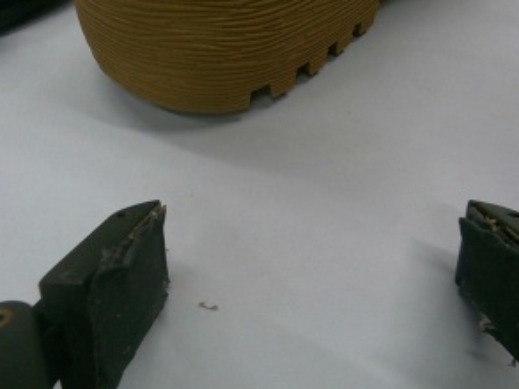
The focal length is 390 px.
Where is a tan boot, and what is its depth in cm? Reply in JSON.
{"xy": [224, 43], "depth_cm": 11.0}
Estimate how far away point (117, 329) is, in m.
0.07
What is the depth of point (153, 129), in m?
0.13
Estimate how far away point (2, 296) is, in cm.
10.0
